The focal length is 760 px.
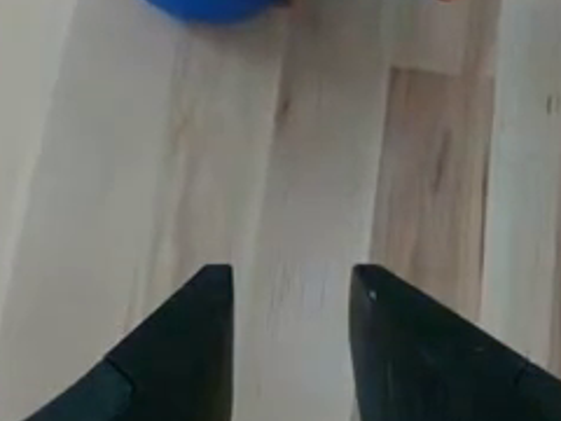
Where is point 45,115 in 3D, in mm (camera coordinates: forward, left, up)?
(301, 96, 39)

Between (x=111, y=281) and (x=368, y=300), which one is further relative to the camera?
(x=111, y=281)

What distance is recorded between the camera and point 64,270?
0.949 ft

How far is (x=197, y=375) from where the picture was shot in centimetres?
7.2

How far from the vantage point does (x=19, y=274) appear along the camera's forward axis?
28.7 cm

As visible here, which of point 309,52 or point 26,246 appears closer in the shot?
point 26,246

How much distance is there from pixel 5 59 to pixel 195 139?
3.40 inches

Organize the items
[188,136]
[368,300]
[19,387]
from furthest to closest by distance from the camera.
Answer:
1. [188,136]
2. [19,387]
3. [368,300]

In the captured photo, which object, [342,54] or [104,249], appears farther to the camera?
[342,54]

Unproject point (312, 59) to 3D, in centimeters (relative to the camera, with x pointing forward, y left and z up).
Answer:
(31.4, -1.3, 6.3)

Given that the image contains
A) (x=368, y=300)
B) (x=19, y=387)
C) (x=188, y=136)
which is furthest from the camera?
(x=188, y=136)

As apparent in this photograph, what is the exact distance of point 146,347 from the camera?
0.08 m

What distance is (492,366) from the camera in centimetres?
7.7

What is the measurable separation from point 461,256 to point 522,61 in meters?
0.09

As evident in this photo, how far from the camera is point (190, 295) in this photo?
0.312ft

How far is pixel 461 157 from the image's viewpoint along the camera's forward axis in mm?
310

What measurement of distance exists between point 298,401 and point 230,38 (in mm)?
148

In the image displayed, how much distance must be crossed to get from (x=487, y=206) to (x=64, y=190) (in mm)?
168

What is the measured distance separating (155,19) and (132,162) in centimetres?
6.3

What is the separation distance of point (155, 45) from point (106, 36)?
0.83 inches

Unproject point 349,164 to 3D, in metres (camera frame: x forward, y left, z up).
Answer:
(0.306, -0.027, 0.019)

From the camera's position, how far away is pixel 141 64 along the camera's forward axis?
309mm

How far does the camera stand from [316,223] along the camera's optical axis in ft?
0.98
